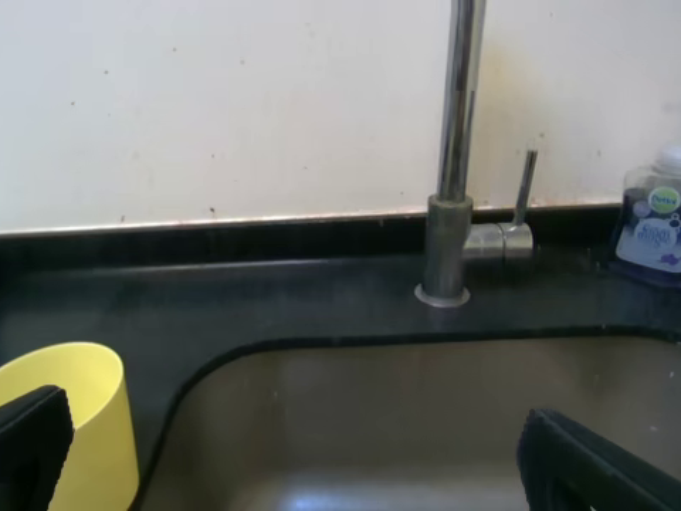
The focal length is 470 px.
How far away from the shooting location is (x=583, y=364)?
1.072 ft

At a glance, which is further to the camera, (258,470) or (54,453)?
(258,470)

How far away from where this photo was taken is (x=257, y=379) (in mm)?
325

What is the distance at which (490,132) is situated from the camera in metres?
0.50

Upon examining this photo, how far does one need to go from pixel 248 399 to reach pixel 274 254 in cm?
21.0

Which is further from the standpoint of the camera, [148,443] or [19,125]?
[19,125]

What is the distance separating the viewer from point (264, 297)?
0.40m

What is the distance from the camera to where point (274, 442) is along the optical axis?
285mm

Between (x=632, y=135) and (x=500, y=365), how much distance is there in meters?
0.33

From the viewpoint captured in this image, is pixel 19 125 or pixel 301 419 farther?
pixel 19 125

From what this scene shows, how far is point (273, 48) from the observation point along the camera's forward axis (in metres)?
0.45

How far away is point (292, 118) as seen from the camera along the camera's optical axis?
0.48m

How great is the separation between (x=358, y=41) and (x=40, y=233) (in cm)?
39.6

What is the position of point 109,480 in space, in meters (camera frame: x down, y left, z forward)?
(0.115, 0.118, 0.223)

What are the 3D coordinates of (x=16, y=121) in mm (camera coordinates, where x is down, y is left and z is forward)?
(-143, 345, 461)

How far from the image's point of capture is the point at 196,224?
49.8 cm

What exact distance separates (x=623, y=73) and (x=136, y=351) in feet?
1.72
